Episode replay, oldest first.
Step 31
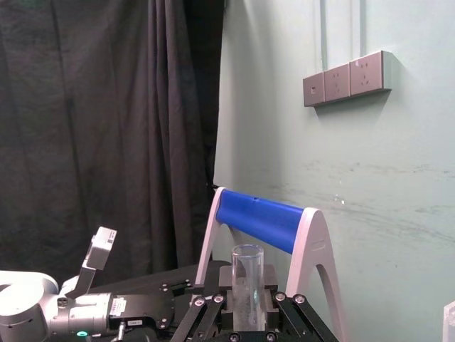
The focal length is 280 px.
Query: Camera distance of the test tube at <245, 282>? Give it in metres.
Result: 0.148 metres
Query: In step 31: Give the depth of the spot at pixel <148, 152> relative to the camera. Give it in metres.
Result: 1.146 metres
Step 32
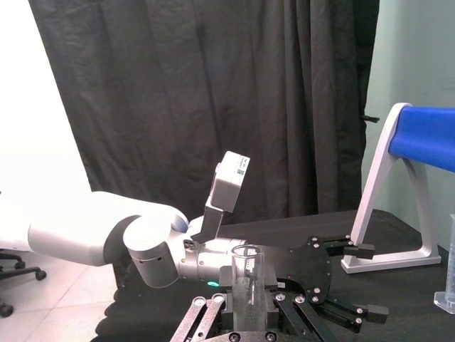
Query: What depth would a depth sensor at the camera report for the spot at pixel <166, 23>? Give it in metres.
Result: 1.063 metres
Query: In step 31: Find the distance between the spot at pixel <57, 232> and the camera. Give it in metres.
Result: 1.173 metres
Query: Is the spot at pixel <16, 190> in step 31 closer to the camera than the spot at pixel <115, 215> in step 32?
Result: no
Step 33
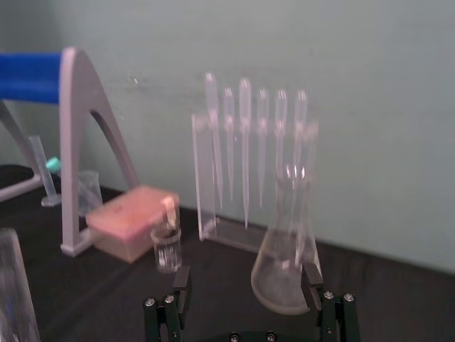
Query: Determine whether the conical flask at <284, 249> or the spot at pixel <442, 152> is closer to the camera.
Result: the conical flask at <284, 249>
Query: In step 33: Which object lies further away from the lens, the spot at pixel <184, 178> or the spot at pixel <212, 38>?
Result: the spot at pixel <184, 178>
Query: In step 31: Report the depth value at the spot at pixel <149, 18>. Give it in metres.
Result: 1.090 metres
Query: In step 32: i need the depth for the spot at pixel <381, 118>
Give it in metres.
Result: 1.139 metres
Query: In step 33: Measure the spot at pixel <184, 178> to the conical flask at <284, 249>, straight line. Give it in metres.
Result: 0.580 metres
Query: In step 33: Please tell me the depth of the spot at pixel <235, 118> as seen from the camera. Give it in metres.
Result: 0.376 metres
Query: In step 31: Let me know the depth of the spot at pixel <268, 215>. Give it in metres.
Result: 0.484 metres
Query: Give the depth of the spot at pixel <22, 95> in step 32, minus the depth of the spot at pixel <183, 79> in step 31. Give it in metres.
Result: 0.507 metres
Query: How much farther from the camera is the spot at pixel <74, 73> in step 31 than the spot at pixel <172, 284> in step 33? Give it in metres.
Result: 0.774 metres
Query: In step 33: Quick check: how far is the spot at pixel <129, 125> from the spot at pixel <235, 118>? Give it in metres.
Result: 0.611 metres
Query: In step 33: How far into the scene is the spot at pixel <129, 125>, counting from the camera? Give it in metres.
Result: 0.885 metres
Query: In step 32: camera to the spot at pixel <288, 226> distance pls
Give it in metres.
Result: 0.671 metres
